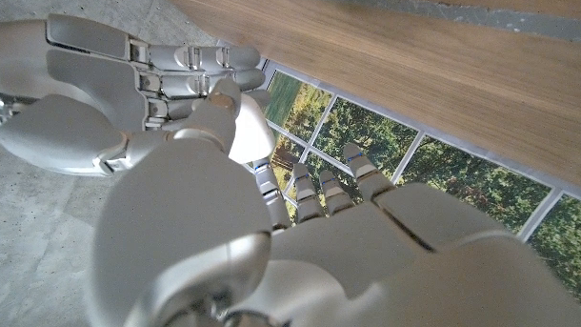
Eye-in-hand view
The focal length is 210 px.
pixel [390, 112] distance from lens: 45 centimeters.
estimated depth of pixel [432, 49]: 24 centimeters.
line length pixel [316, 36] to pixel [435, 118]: 24 centimeters.
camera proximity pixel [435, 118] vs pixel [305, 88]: Pixel [435, 118].
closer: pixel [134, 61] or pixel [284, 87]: Pixel [134, 61].
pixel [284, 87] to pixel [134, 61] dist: 43 centimeters.
